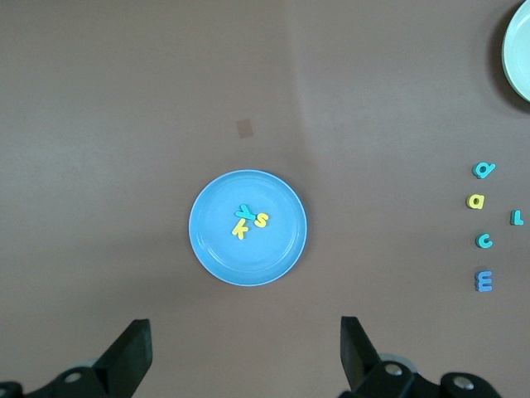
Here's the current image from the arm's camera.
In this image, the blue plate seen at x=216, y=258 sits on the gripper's left.
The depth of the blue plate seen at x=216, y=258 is 21.9 inches.
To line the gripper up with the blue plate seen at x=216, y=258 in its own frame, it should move 3.1 inches left and 2.7 inches down.
